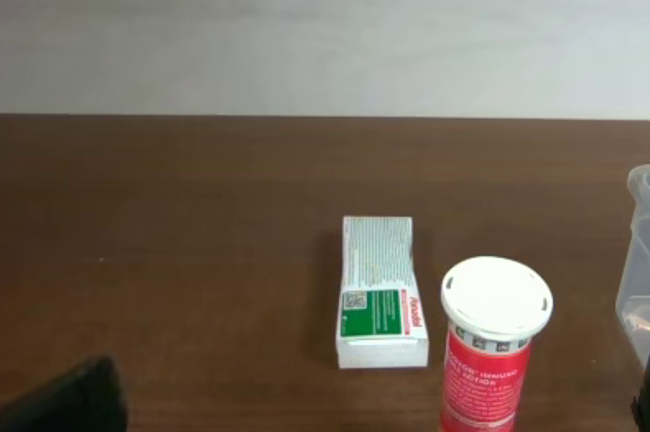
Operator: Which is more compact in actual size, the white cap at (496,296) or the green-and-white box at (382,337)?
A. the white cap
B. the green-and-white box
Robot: A
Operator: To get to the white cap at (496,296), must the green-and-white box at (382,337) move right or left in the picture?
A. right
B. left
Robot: A
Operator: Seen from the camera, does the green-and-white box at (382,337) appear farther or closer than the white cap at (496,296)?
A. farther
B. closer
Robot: A
